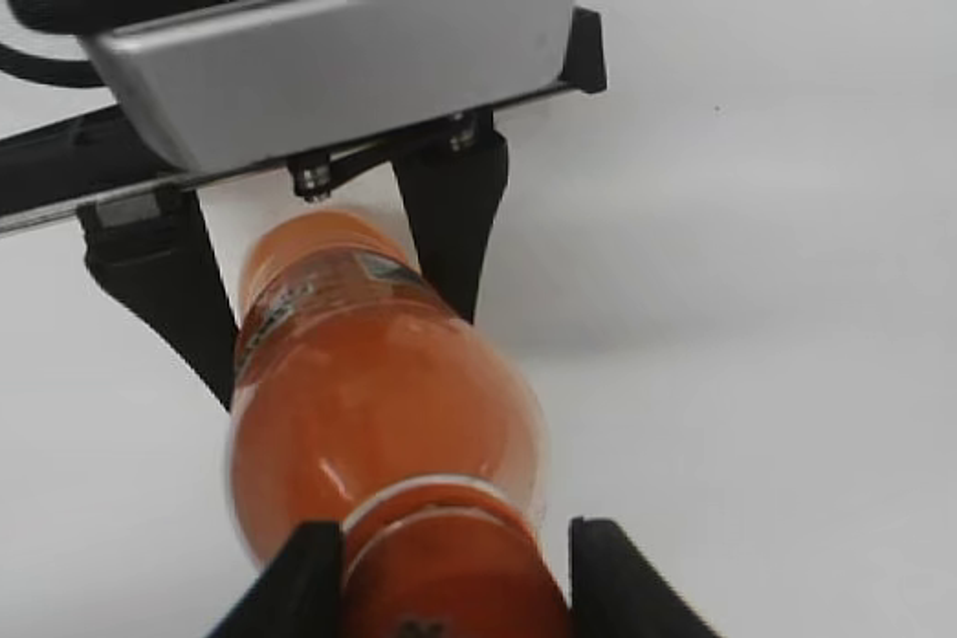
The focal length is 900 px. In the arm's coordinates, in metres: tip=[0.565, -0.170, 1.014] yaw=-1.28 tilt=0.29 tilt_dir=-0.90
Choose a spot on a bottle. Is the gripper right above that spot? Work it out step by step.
Bottle: pixel (384, 422)
Where the gripper would land: (459, 595)
Offset right in the image ≈ -0.006 m
Offset up in the image ≈ 0.018 m
Image right, in the arm's axes = (cos(yaw), sin(yaw)) = (cos(-1.28), sin(-1.28)) = (0.287, -0.958)
Image up, in the arm's axes = (-sin(yaw), cos(yaw)) = (0.958, 0.287)
Move = offset right × image right + offset up × image up = -0.006 × (0.287, -0.958) + 0.018 × (0.958, 0.287) = (0.016, 0.011) m
Goal = tip + move = (0.565, -0.170) + (0.016, 0.011) = (0.581, -0.159) m
Distance to move = √(0.016² + 0.011²) = 0.019 m
Lined up (within 0.02 m)? 0.019 < 0.02, so yes
